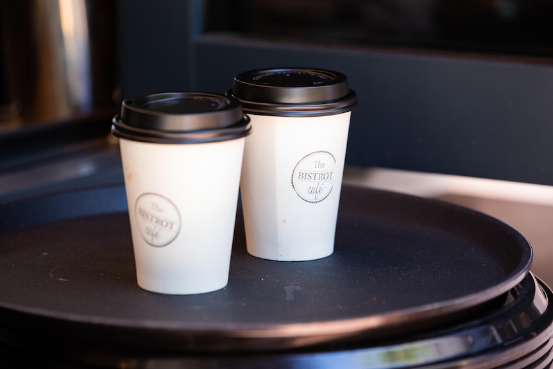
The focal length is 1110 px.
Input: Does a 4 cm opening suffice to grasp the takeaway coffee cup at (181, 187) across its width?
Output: No.
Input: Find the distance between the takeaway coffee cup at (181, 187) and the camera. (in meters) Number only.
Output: 0.72
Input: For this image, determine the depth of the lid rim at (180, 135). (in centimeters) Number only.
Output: 70
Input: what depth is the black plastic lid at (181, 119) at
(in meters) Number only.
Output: 0.70
